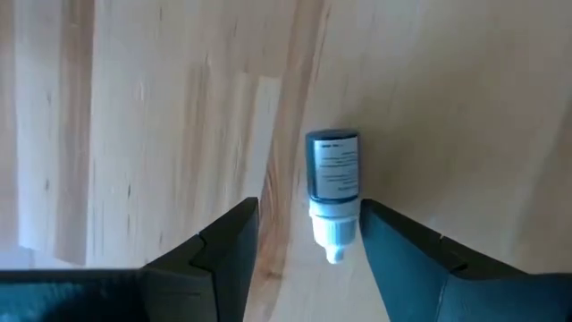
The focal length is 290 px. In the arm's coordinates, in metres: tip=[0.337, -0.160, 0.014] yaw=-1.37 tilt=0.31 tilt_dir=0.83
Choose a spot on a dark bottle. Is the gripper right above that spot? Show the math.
Dark bottle: pixel (332, 174)
Spot straight below the gripper: (315, 214)
Error right in the image ≈ 0.006 m
Error up in the image ≈ 0.015 m
Image right, in the arm's axes = (cos(yaw), sin(yaw)) = (cos(-1.37), sin(-1.37)) = (0.199, -0.980)
Image up, in the arm's axes = (-sin(yaw), cos(yaw)) = (0.980, 0.199)
Move = error right × image right + error up × image up = 0.006 × (0.199, -0.980) + 0.015 × (0.980, 0.199) = (0.016, -0.003) m
Goal = tip + move = (0.337, -0.160) + (0.016, -0.003) = (0.353, -0.163) m
Distance to move = √(0.016² + (-0.003)²) = 0.016 m
Lined up (within 0.02 m)? 0.016 < 0.02, so yes
